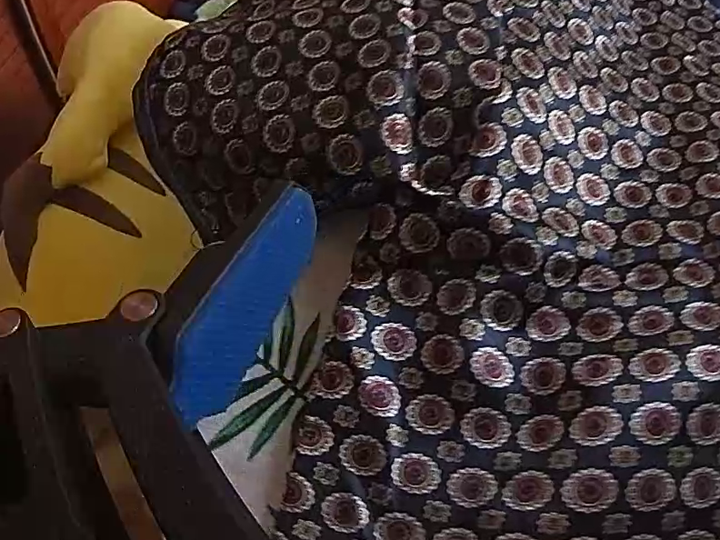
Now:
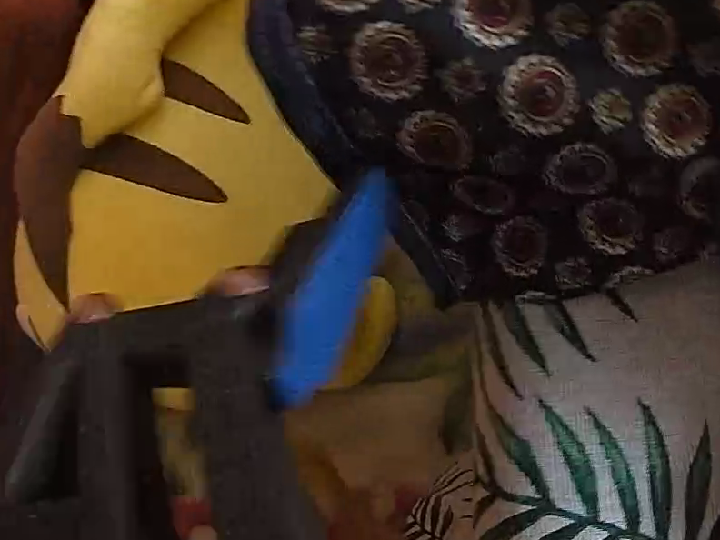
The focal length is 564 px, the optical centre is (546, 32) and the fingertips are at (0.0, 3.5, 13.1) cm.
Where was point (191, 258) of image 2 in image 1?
[114, 269]
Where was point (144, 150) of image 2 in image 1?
[91, 197]
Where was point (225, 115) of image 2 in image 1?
[146, 186]
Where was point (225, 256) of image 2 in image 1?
[136, 274]
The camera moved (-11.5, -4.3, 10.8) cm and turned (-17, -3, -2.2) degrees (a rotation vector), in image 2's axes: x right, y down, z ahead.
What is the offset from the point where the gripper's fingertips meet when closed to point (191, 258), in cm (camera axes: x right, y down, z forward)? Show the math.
Match in image 1: (114, 269)
Lens distortion: too large to triangulate
Depth by eye ≈ 19.7 cm
Right of the camera ≈ -15.7 cm
Down from the camera ≈ 10.0 cm
From the fingertips = (right, down, depth) − fingertips = (-15.7, 10.0, 19.7) − (0.0, 3.5, 13.1) = (-15.7, 6.5, 6.6) cm
Is that point where the fingertips would close? no
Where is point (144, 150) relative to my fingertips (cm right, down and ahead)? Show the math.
Match in image 1: (91, 197)
Lens distortion: too large to triangulate
Depth by eye ≈ 21.1 cm
Right of the camera ≈ -19.0 cm
Down from the camera ≈ 5.6 cm
From the fingertips = (right, down, depth) − fingertips = (-19.0, 5.6, 21.1) − (0.0, 3.5, 13.1) = (-19.0, 2.1, 8.0) cm
Is that point where the fingertips would close? no
